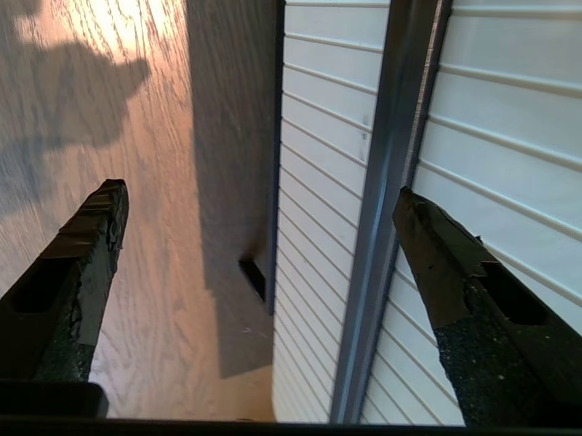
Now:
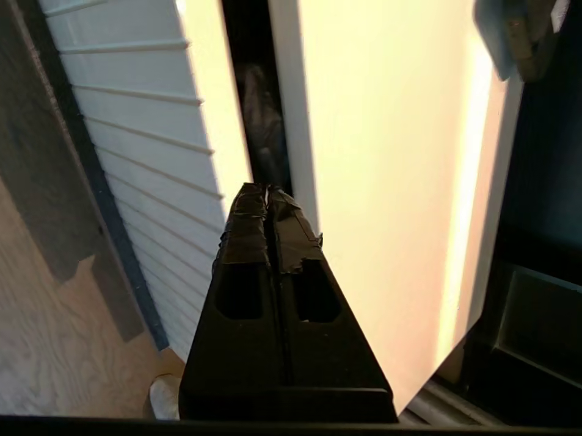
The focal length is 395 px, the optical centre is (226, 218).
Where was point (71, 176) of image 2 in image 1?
[231, 200]
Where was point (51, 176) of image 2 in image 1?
[212, 196]
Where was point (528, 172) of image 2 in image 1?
out of view
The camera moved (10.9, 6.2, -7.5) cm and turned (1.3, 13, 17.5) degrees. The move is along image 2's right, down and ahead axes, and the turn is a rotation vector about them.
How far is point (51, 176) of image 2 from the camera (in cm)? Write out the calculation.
Match in image 1: (212, 196)
Lens distortion: small
Without the rotation = (212, 196) rotated by (-1.3, -13, -17.5) degrees = (117, 224)
Parallax in x = 117 - 51 = 66 px
Pixels from centre = 117 - 226 = -109 px
Depth = (focal length · move right - pixels from centre · move ahead) / parallax = (395 · 10.9 - (-109) · (-7.5)) / 66 = (4305.5 - 817.5) / 66 = 3488 / 66 = 52.8 cm
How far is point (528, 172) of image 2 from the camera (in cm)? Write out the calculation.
Match in image 1: out of view, so can't triangulate
Depth ≈ 43.2 cm
